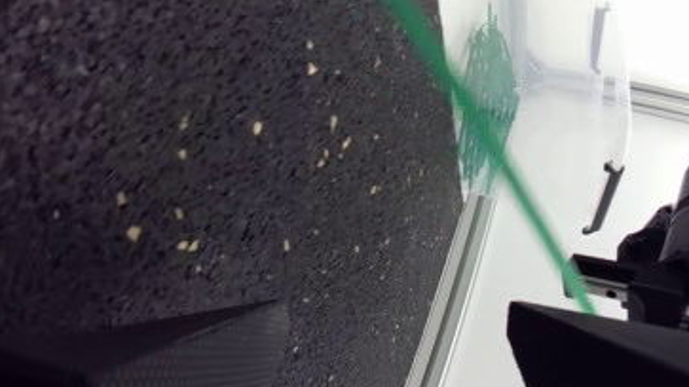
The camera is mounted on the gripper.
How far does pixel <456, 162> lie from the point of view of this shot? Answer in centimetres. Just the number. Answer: 44.1
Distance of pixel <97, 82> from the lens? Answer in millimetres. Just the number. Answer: 90
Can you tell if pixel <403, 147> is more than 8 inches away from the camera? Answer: yes
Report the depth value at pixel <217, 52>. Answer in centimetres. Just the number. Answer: 12.4
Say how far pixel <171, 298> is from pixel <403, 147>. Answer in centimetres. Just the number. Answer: 19.8
